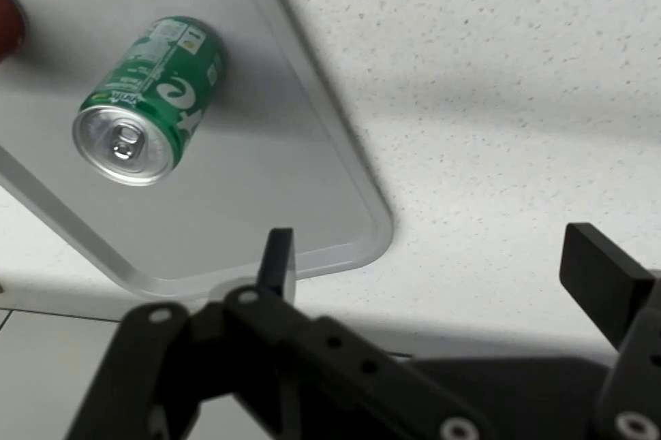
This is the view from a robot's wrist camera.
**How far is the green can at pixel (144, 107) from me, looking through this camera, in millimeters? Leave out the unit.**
252

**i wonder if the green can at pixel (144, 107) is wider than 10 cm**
no

